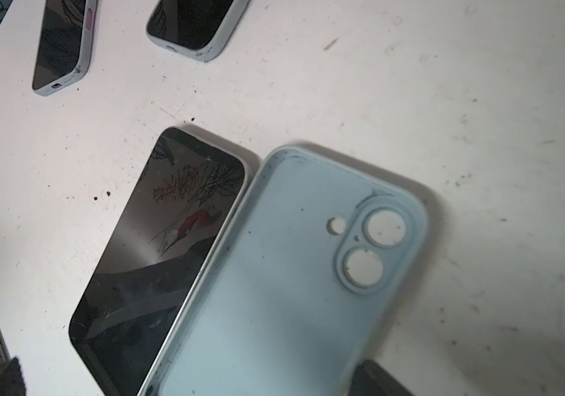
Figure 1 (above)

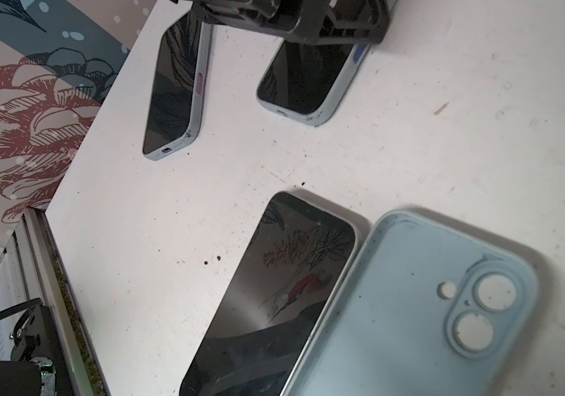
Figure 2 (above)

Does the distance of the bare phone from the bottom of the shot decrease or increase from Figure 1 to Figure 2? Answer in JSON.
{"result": "decrease"}
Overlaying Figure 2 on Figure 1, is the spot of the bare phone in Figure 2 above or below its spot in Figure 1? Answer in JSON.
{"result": "below"}
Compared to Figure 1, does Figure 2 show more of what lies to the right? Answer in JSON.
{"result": "no"}
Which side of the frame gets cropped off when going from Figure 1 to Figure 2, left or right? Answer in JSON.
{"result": "right"}
